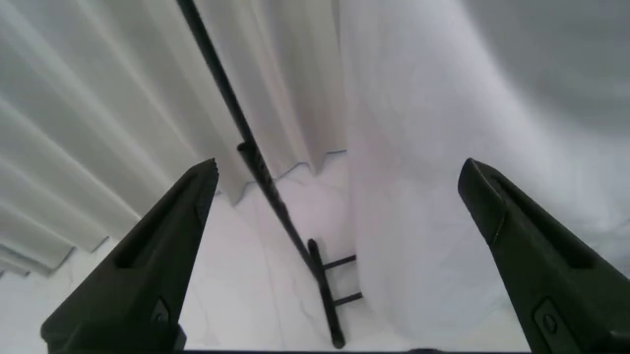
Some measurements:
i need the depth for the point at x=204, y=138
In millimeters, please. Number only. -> 1265
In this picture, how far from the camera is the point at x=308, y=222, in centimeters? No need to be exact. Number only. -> 133
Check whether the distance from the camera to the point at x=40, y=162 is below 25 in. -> No
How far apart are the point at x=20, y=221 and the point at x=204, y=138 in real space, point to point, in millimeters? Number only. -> 799
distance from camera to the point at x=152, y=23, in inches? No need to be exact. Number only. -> 38
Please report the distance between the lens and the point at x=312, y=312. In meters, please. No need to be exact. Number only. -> 1.10
